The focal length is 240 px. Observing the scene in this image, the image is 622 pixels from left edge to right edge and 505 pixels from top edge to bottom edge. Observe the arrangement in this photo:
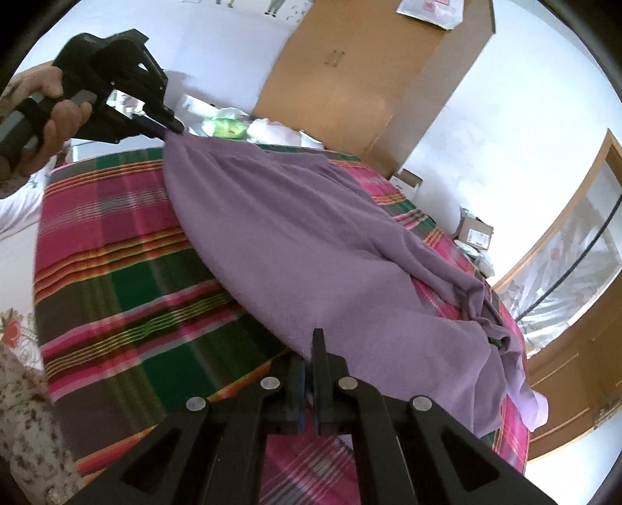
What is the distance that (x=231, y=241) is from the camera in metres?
0.187

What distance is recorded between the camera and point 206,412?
61 millimetres

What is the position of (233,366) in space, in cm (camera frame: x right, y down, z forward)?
(-4.9, 6.1, 14.1)

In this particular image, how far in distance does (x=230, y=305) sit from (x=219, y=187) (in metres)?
0.123

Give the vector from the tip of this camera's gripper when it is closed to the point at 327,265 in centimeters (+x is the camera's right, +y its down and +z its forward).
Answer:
(1.6, -4.3, 9.3)

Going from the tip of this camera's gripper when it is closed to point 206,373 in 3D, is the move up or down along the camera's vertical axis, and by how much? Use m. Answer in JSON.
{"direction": "down", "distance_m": 0.027}

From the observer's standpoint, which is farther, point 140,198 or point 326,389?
point 140,198

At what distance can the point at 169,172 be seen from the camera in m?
0.191

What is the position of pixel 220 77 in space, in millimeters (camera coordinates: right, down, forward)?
(-476, -1052, 896)

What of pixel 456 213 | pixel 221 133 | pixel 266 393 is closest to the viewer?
pixel 266 393

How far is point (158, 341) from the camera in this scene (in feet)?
0.413

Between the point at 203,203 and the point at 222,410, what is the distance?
0.182 m

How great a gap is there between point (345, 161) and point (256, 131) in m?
0.345

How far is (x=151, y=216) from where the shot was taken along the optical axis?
18.7 cm

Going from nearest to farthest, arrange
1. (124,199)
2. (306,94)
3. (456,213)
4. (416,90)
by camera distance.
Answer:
(124,199) → (416,90) → (306,94) → (456,213)

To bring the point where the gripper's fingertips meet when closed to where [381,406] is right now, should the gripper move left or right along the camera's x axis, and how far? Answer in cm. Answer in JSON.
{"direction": "right", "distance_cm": 2.2}

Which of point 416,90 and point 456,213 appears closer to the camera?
point 416,90

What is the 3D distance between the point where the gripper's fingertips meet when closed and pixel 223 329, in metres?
0.066

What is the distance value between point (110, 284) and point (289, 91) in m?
1.328

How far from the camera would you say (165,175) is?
19.0 cm

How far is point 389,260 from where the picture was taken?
291 millimetres

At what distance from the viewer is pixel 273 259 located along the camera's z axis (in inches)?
7.74

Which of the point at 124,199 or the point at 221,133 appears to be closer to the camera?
the point at 124,199

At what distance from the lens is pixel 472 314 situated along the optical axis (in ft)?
0.978

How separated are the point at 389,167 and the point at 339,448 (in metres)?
1.385

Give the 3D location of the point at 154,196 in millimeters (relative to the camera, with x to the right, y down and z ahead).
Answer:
(-163, -81, 205)

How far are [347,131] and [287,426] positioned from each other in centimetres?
111.6
